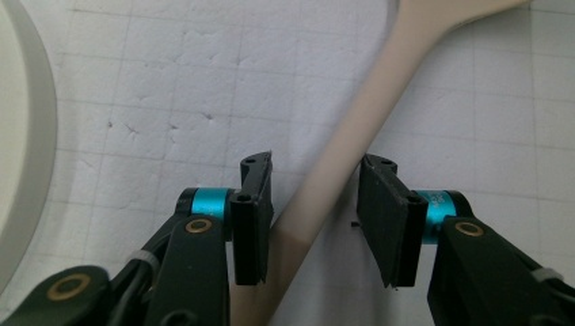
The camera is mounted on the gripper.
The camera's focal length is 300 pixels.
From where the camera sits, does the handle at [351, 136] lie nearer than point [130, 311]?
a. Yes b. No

b. No

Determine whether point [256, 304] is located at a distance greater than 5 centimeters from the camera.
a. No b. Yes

b. Yes

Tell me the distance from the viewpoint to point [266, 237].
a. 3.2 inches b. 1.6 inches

a. 3.2 inches

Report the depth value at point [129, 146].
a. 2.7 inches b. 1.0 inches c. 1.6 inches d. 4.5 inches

d. 4.5 inches

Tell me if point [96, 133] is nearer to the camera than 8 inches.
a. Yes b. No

a. Yes

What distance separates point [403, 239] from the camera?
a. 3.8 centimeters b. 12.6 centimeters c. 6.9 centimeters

c. 6.9 centimeters

